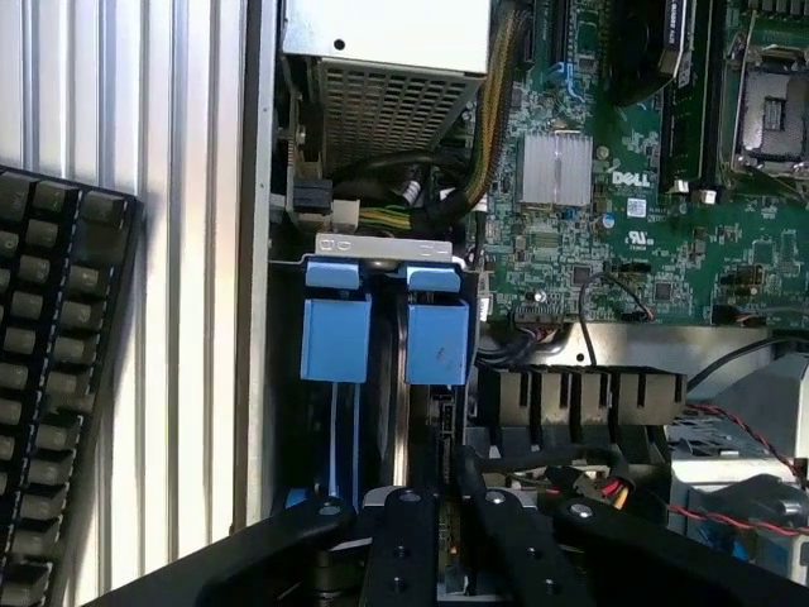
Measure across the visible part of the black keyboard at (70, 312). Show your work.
Actual size ≈ 21.6 cm
Opposite edges: (70, 182), (70, 555)
Size in pixels = 555 − 182 = 373 px
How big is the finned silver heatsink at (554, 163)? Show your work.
Actual size ≈ 4.3 cm
Opposite edges: (553, 204), (556, 133)
Size in pixels = √((556 − 553)² + (204 − 133)²) = 71 px
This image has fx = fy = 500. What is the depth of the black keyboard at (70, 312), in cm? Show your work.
Depth = focal length × actual size / size in pixels = 500 × 21.6 / 373 = 29.0 cm
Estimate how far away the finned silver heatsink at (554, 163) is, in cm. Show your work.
Depth = focal length × actual size / size in pixels = 500 × 4.3 / 71 = 30.3 cm
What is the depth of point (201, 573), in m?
0.080
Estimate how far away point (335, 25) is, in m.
0.146
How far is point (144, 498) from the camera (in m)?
0.311
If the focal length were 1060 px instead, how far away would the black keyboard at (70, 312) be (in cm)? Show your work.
Depth = focal length × actual size / size in pixels = 1060 × 21.6 / 373 = 61.4 cm
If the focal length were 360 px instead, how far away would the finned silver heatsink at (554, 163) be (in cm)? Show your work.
Depth = focal length × actual size / size in pixels = 360 × 4.3 / 71 = 21.8 cm
